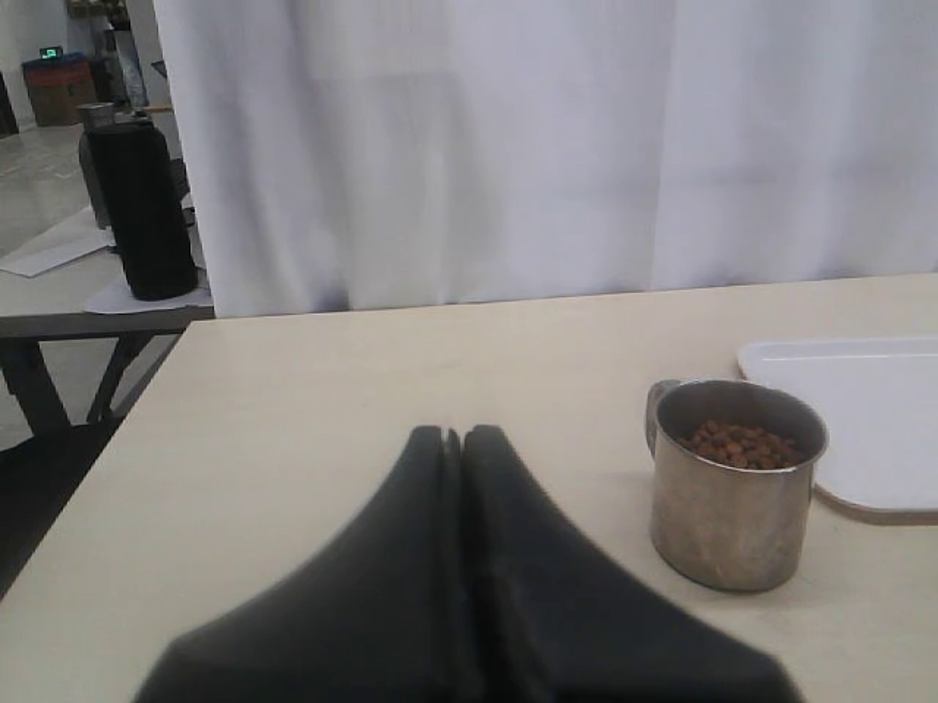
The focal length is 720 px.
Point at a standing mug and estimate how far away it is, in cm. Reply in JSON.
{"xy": [733, 491], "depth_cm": 33.6}
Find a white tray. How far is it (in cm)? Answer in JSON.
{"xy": [880, 425], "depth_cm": 48.6}
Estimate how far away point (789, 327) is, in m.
0.62
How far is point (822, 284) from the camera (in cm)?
69.9
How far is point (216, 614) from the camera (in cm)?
37.5
